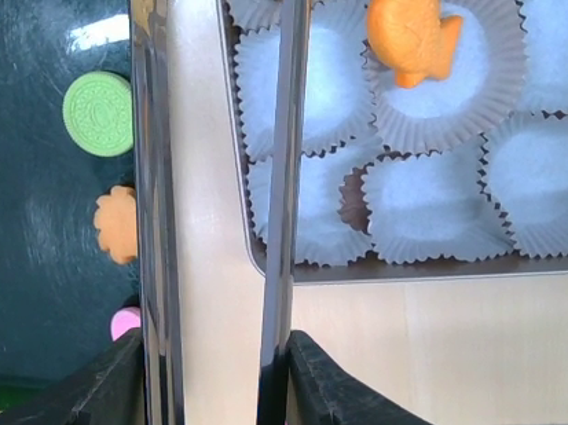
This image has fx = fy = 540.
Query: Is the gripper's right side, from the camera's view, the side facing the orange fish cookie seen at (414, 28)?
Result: yes
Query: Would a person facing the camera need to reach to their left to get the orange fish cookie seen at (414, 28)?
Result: yes
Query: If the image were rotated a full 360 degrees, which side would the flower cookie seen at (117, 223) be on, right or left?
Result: left
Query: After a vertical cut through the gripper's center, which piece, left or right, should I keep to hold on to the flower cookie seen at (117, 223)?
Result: left
